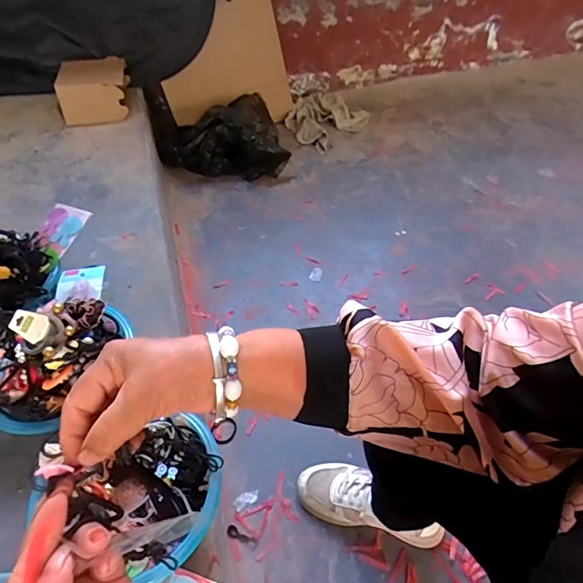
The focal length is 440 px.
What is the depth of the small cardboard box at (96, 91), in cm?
135.5
